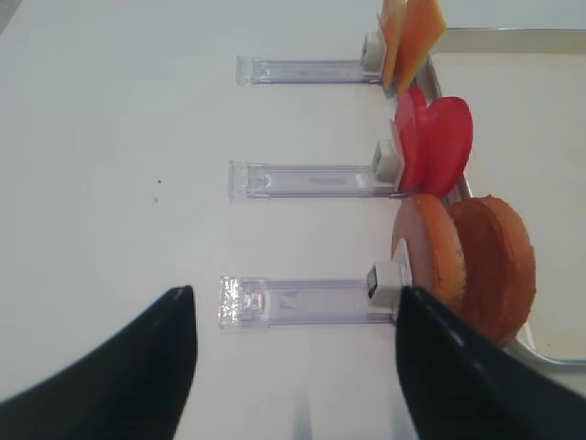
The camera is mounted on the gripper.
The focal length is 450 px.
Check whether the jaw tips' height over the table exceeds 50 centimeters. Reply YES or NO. NO
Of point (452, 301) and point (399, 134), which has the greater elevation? It's point (452, 301).
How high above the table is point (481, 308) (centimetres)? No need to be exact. Its height is 6 centimeters.
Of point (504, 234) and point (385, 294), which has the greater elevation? Point (504, 234) is higher.
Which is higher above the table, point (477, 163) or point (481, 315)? Point (481, 315) is higher.
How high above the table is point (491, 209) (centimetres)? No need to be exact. It's 9 centimeters up.
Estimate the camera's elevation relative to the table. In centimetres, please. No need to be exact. It's 31 centimeters up.
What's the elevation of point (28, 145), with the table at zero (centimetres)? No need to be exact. It's 0 centimeters up.
